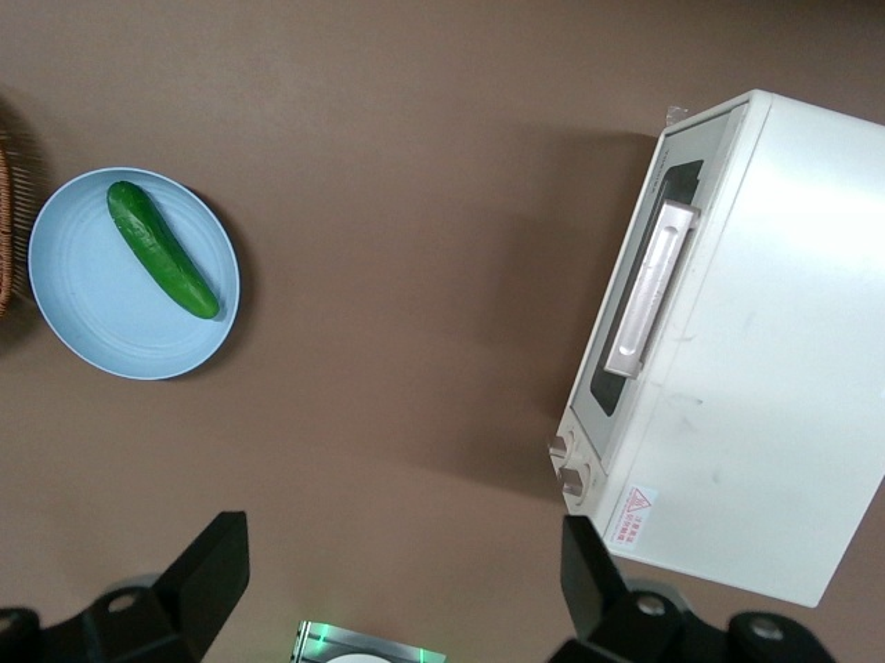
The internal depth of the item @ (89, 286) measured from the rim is 1.7 centimetres.
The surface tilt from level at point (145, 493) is 0°.
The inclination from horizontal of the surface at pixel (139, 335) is 1°.
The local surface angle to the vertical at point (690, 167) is 3°.
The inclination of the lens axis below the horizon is 78°.
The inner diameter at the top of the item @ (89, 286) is 21.4 centimetres.
